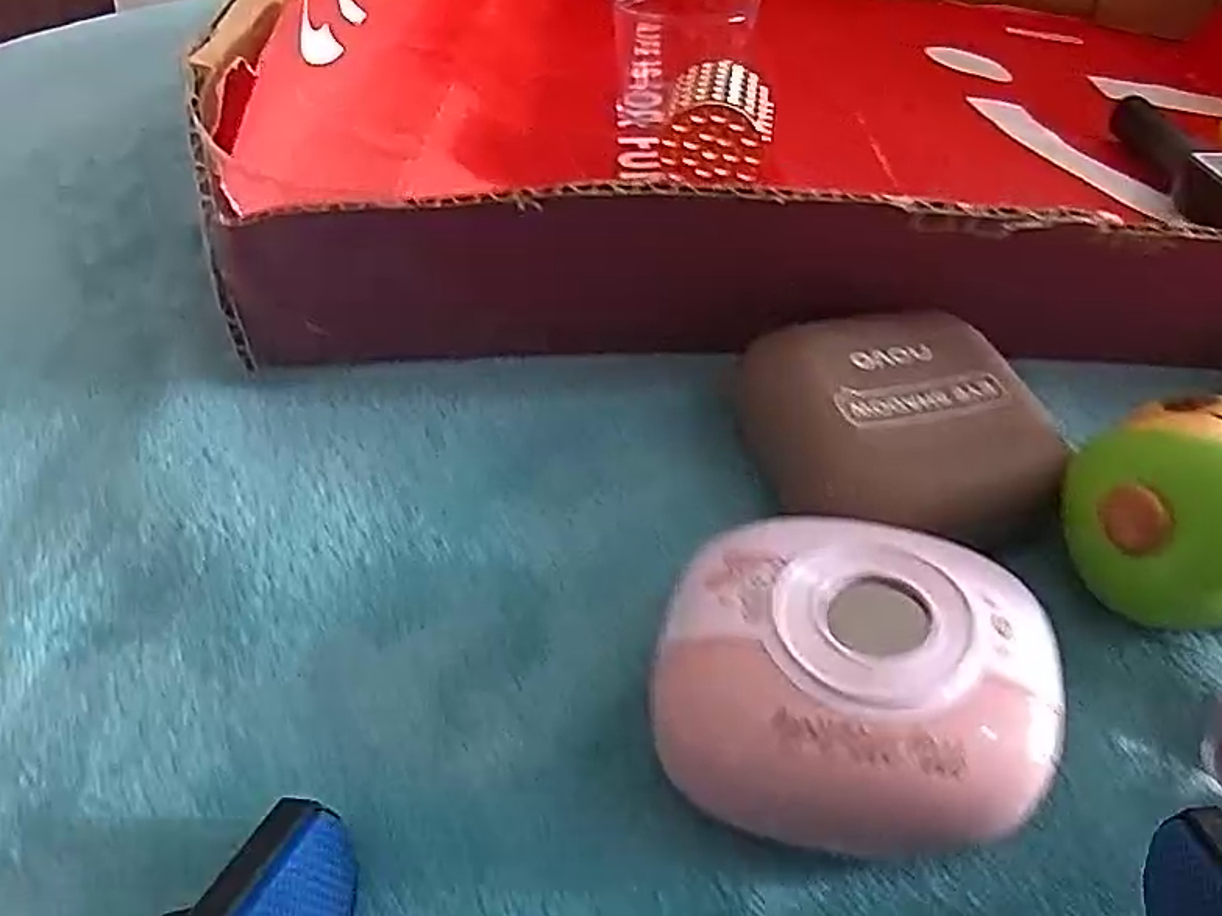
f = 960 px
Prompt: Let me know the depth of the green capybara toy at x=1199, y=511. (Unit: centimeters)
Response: 12.4cm.

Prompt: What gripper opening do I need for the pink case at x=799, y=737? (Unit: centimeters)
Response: 5.0cm.

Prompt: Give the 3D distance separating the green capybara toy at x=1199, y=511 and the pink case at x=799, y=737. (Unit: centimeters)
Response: 6.5cm.

